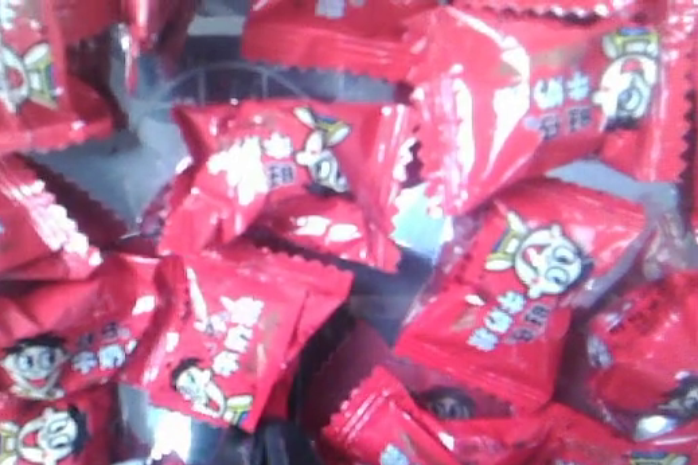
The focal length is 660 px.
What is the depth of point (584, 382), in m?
0.120
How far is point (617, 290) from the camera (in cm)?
11.9
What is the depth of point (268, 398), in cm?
10.0
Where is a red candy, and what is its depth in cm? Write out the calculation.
Location: (521, 94)
Edges: (418, 110), (687, 110)
Span in pixels = 687 − 418 = 269 px
Actual span ≈ 4.0 cm
Distance = focal length × actual span ÷ span in pixels = 660 × 4.0 ÷ 269 = 9.8 cm
